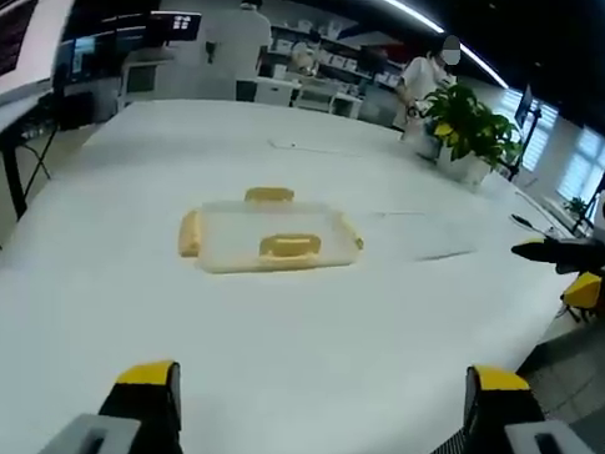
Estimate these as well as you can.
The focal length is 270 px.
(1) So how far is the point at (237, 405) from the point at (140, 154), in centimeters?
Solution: As the crow flies, the point at (237, 405) to the point at (140, 154) is 46.1 cm.
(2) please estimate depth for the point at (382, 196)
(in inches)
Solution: In camera coordinates, the point at (382, 196) has a depth of 18.5 in.
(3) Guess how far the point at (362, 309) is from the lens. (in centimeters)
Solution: The depth of the point at (362, 309) is 23.3 cm.
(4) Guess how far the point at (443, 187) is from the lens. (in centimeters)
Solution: Looking through the camera, the point at (443, 187) is about 65.4 cm away.
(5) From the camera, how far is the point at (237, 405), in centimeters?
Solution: The point at (237, 405) has a depth from the camera of 13.8 cm.
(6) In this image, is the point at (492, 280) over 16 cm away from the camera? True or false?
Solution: True
